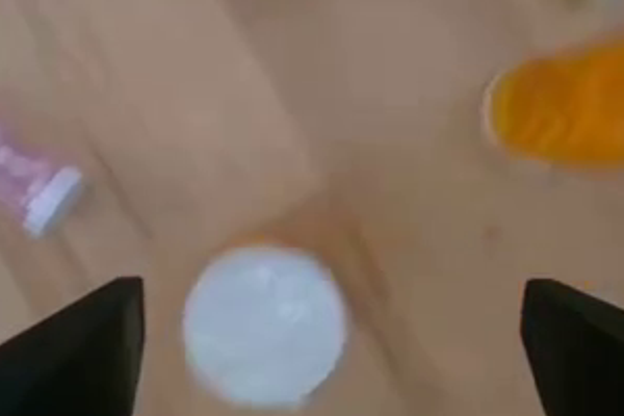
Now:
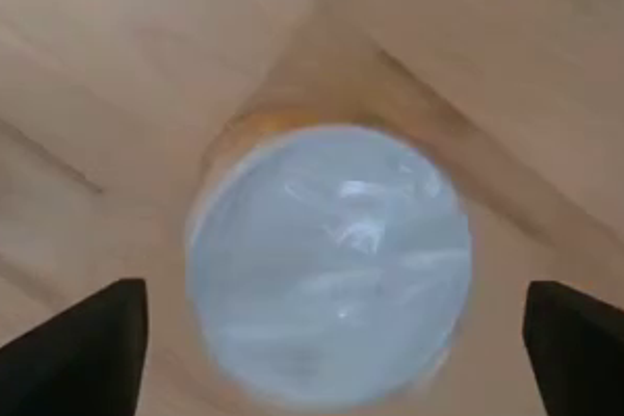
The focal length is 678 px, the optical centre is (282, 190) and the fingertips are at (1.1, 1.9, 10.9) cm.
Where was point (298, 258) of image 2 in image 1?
[254, 311]
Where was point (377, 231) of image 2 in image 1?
[299, 315]
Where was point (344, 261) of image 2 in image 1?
[276, 322]
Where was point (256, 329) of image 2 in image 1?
[219, 340]
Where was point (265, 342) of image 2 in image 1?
[223, 353]
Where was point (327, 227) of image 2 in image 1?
[274, 302]
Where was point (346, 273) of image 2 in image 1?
[276, 329]
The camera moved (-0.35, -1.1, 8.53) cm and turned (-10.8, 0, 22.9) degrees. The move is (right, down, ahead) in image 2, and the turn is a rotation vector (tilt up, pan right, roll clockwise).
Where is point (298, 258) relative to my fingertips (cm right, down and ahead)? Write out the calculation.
Match in image 1: (254, 311)
Lens distortion: small
Without the rotation = (254, 311) rotated by (10.8, 0, -22.9) degrees = (278, 187)
Disparity in y = 187 - 258 = -71 px
Pixels from centre = 187 - 190 = -3 px
Depth = (focal length × move down - pixels from centre × move ahead) / disparity = (678 × (-1.1) - (-3) × 8.53) / (-71) = (-745.8 - (-25.59)) / (-71) = -720.21 / (-71) = 10.1 cm
Right of the camera = (x - centre x) × depth / focal length = (298 - 282) × 10.1 / 678 = 0.2 cm
Down from the camera = (y - centre y) × depth / focal length = (258 - 190) × 10.1 / 678 = 1.0 cm
Offset = (right, down, depth) - fingertips = (0.2, 1.0, 10.1) - (1.1, 1.9, 10.9) = (-0.9, -0.9, -0.8) cm
Would closing now pinch that exact spot? maybe
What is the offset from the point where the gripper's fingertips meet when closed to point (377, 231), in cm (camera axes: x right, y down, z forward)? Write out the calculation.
Match in image 1: (299, 315)
Lens distortion: small
Without the rotation = (299, 315) rotated by (10.8, 0, -22.9) degrees = (320, 173)
Disparity in y = 173 - 231 = -58 px
Pixels from centre = 173 - 190 = -17 px
Depth = (focal length × move down - pixels from centre × move ahead) / disparity = (678 × (-1.1) - (-17) × 8.53) / (-58) = (-745.8 - (-145.01)) / (-58) = -600.79 / (-58) = 10.4 cm
Right of the camera = (x - centre x) × depth / focal length = (377 - 282) × 10.4 / 678 = 1.5 cm
Down from the camera = (y - centre y) × depth / focal length = (231 - 190) × 10.4 / 678 = 0.6 cm
Offset = (right, down, depth) - fingertips = (1.5, 0.6, 10.4) - (1.1, 1.9, 10.9) = (0.4, -1.3, -0.5) cm
Would closing now pinch that exact spot? maybe
